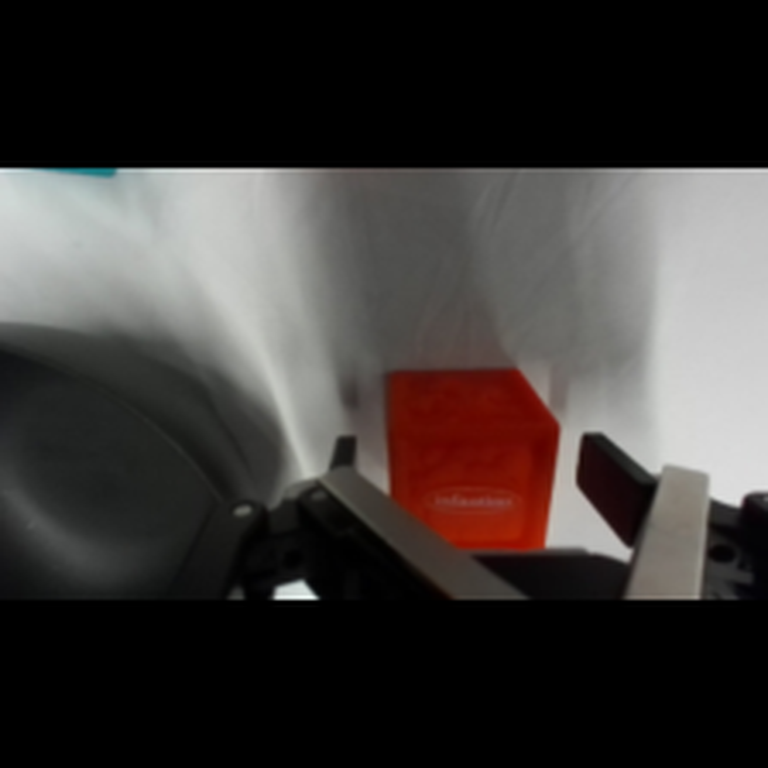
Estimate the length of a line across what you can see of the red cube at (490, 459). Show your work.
Actual size ≈ 5.6 cm
Edge pixels: (389, 459), (553, 459)
Apparent size = 553 - 389 = 164 px
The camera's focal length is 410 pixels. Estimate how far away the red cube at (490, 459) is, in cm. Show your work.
Depth = focal length * actual size / apparent size = 410 * 5.6 / 164 = 14.0 cm
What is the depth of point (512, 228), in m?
0.16
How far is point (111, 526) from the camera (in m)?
0.21
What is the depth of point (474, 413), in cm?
14.6
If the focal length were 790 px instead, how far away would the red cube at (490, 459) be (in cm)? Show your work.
Depth = focal length * actual size / apparent size = 790 * 5.6 / 164 = 27.0 cm
